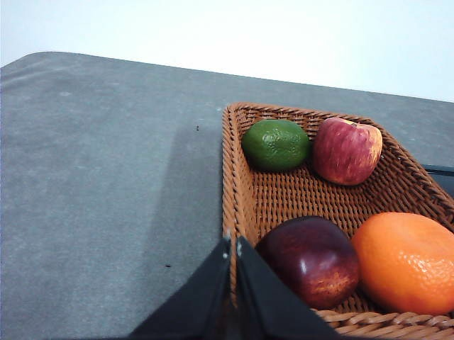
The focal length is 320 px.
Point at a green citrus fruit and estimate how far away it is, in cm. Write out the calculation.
Location: (276, 145)
Endpoints: (275, 119), (275, 171)
Size in the image = 171 - 119 = 52 px
Real size ≈ 5.9 cm
Depth = focal length × real size / size in the image = 320 × 5.9 / 52 = 36.3 cm
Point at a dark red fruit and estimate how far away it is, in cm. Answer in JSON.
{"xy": [312, 260], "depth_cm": 19.4}
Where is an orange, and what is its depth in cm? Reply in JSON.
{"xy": [408, 261], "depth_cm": 20.6}
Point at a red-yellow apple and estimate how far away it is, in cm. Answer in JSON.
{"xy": [347, 150], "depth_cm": 33.1}
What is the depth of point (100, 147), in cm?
38.8
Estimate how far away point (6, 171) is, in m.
0.326
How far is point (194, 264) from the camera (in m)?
0.261
